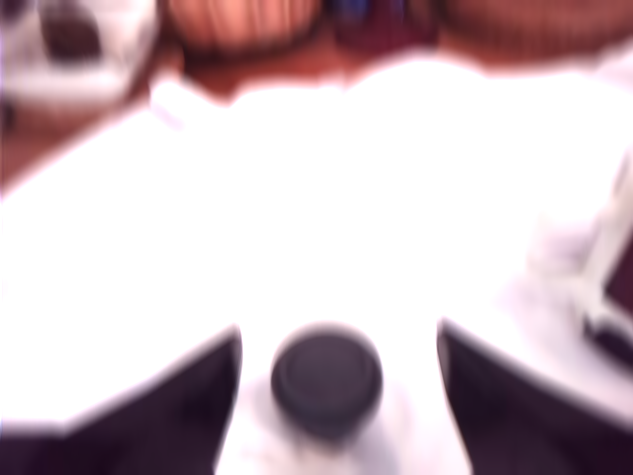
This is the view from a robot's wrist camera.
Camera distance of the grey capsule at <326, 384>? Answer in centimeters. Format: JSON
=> {"answer_cm": 14.2}
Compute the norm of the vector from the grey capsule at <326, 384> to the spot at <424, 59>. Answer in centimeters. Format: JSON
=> {"answer_cm": 26.4}
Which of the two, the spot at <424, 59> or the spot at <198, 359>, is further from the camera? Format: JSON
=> {"answer": "spot at <424, 59>"}
